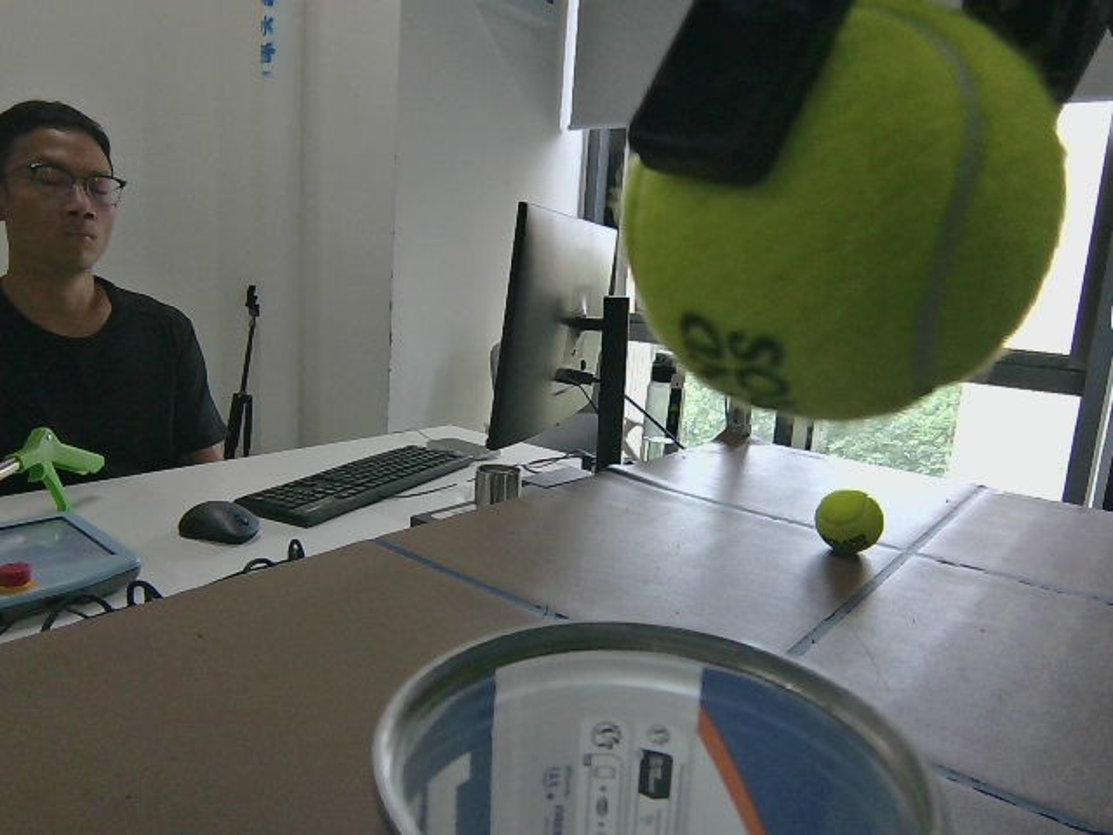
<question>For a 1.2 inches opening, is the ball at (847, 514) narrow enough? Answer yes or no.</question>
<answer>no</answer>
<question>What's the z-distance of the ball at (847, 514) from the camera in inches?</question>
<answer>32.6 inches</answer>
